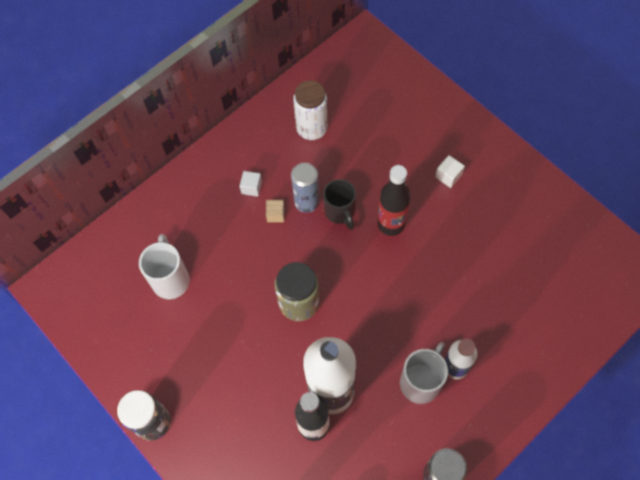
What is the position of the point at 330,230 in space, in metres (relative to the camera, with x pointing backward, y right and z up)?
(-1.675, 0.023, 0.020)

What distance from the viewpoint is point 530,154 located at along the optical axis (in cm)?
173.5

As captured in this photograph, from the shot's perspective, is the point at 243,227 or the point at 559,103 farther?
the point at 559,103

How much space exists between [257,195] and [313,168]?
0.182m

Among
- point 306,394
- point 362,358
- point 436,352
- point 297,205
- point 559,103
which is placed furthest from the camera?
point 559,103

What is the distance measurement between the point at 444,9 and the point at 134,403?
6.625 ft

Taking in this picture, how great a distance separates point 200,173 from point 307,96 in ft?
0.985

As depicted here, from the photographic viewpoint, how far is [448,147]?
1747 millimetres

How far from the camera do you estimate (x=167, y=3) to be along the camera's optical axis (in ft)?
9.546

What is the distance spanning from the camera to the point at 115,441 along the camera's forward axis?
228.0 centimetres

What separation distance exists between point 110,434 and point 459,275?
48.31 inches

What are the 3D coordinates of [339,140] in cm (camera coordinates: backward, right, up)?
(-176.1, 4.4, 22.5)

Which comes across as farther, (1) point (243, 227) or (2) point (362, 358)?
(1) point (243, 227)

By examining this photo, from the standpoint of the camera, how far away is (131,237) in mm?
1680

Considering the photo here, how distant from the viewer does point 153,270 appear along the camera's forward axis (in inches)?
63.98

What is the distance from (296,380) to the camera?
5.080 feet

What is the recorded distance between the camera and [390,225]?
1.616m

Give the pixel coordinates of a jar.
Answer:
(310, 110)
